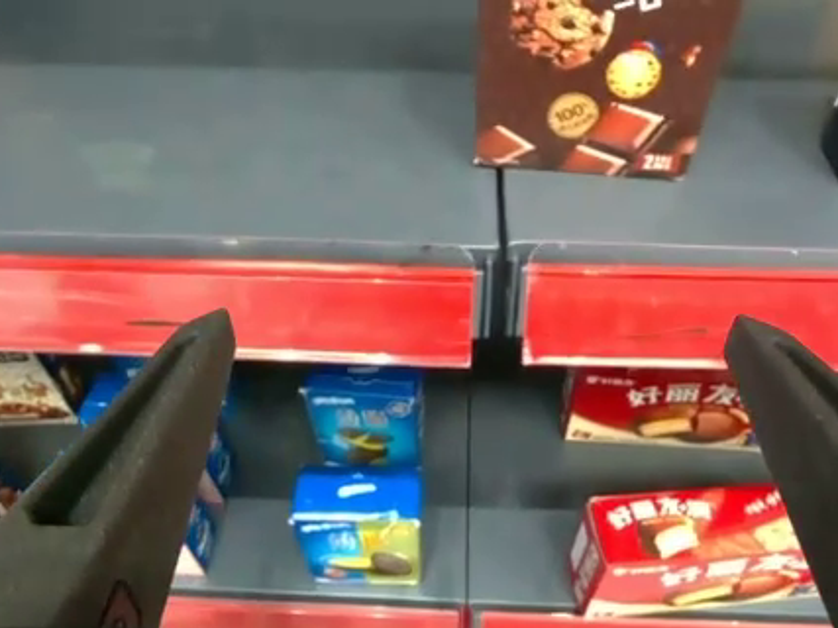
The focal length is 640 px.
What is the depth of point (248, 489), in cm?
62.2
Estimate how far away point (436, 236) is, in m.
0.254
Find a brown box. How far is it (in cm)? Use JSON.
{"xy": [601, 79], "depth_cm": 24.7}
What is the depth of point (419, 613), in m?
0.561
